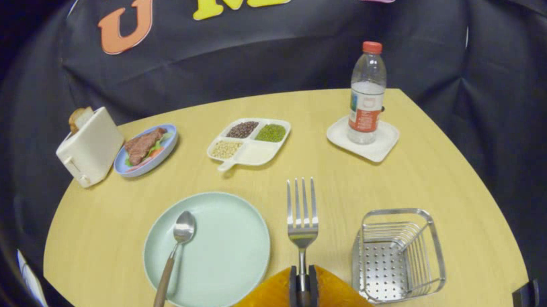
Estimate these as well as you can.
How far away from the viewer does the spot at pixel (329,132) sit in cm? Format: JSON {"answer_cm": 45.3}
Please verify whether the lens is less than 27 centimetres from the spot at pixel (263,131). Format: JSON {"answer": false}
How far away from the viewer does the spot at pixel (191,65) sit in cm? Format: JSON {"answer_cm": 72.6}
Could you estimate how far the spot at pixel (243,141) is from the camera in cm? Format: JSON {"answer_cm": 46.2}
